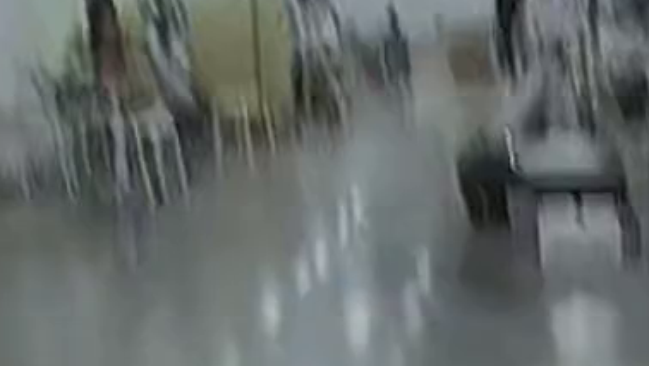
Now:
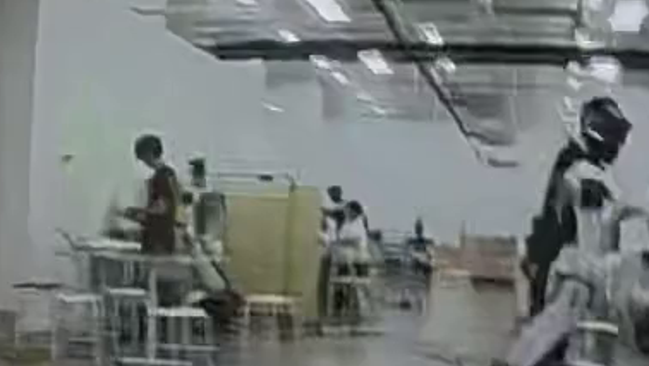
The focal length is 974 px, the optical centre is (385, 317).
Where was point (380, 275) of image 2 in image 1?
[356, 70]
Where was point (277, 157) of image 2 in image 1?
out of view
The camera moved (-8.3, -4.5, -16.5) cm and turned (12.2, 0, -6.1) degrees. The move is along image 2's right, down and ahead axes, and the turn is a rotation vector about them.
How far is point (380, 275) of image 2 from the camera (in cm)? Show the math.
Same point in image 1: (356, 70)
Lens distortion: small
With the camera's turn undone = (356, 70) rotated by (-12.2, 0, 6.1) degrees = (372, 280)
Parallax in x = 372 - 380 = -8 px, too small to triangulate
Depth ≈ 804.1 cm
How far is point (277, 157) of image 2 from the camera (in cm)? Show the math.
Same point in image 1: out of view, so can't triangulate
Depth ≈ 816.1 cm
